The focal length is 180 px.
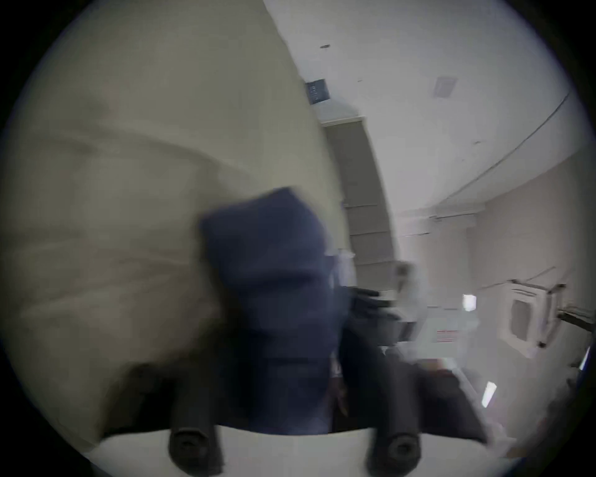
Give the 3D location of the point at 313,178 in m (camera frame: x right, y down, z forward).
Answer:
(0.034, -0.138, 0.386)

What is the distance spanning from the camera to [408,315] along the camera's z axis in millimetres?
158

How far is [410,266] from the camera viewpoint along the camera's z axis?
0.626 feet

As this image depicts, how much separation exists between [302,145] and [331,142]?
83.7cm

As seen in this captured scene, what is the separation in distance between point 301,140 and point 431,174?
262.8cm

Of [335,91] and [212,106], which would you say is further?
[335,91]

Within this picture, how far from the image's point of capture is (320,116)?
105.2 centimetres

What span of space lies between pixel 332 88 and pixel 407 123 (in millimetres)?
743

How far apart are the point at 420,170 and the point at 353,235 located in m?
1.842

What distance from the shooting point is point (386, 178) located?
6.991 ft

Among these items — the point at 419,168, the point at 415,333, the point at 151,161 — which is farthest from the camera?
the point at 419,168

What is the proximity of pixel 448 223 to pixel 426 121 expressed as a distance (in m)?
4.800

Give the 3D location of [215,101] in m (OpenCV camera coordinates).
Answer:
(-0.058, -0.097, 0.090)

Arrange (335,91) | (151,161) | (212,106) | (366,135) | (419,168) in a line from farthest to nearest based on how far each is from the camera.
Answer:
1. (419,168)
2. (366,135)
3. (335,91)
4. (212,106)
5. (151,161)

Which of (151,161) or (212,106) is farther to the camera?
(212,106)

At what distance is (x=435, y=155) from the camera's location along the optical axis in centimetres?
148.7

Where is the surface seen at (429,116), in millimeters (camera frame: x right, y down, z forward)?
(1056, -994, 924)

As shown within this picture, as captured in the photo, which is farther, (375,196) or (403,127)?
(403,127)

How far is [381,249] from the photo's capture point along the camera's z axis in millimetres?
892

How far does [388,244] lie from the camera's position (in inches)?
34.84

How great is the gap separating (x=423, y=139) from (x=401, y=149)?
268 millimetres

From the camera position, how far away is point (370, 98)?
2.826 ft

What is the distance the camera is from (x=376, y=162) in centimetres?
94.7
